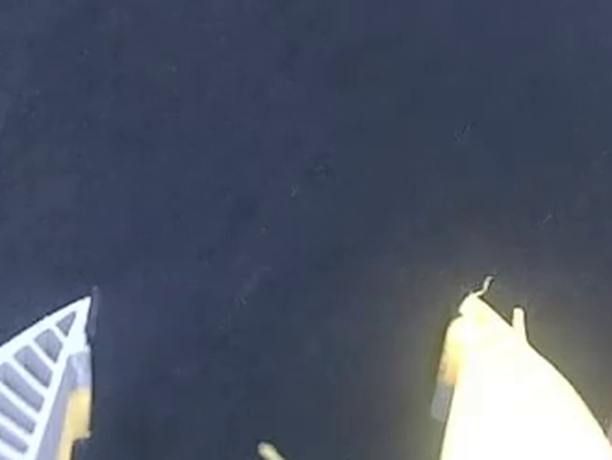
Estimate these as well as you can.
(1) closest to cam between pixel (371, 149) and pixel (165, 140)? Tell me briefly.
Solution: In the comparison between pixel (371, 149) and pixel (165, 140), the closer to the camera is pixel (165, 140).
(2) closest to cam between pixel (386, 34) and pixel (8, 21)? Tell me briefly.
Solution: In the comparison between pixel (386, 34) and pixel (8, 21), the closer to the camera is pixel (8, 21).
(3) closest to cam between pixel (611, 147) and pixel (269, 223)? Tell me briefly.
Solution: In the comparison between pixel (611, 147) and pixel (269, 223), the closer to the camera is pixel (269, 223).
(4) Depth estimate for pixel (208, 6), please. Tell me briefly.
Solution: Relative to the camera, pixel (208, 6) sits at a depth of 202 mm.
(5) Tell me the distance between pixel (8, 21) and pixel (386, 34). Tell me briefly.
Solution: The Euclidean distance from pixel (8, 21) to pixel (386, 34) measures 101 mm.
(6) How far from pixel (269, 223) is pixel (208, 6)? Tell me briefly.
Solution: The direct distance between pixel (208, 6) and pixel (269, 223) works out to 56 mm.
